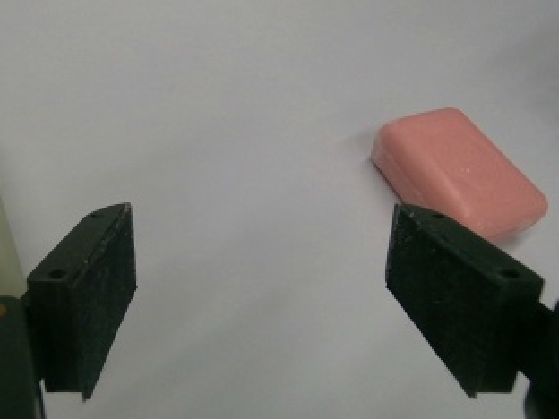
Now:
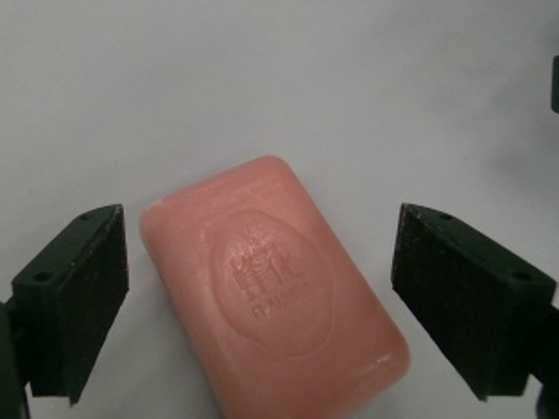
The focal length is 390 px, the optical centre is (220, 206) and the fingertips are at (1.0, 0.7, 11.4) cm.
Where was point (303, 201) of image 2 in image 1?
[474, 129]
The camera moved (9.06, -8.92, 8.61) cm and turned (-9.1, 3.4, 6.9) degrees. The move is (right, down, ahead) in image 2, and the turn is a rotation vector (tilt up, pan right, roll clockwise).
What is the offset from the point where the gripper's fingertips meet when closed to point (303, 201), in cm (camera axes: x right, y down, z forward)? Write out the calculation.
Match in image 1: (474, 129)
Lens distortion: small
Without the rotation = (474, 129) rotated by (9.1, -3.4, -6.9) degrees = (439, 36)
Disparity in y = 36 - 201 = -165 px
Pixels from centre = 36 - 206 = -170 px
Depth = (focal length × move down - pixels from centre × move ahead) / disparity = (390 × (-8.92) - (-170) × 8.61) / (-165) = (-3478.8 - (-1463.7)) / (-165) = -2015.1 / (-165) = 12.2 cm
Right of the camera = (x - centre x) × depth / focal length = (303 - 220) × 12.2 / 390 = 2.6 cm
Down from the camera = (y - centre y) × depth / focal length = (201 - 206) × 12.2 / 390 = -0.2 cm
From the fingertips = (right, down, depth) - fingertips = (2.6, -0.2, 12.2) - (1.0, 0.7, 11.4) = (1.6, -0.9, 0.8) cm
Between the fingers? maybe
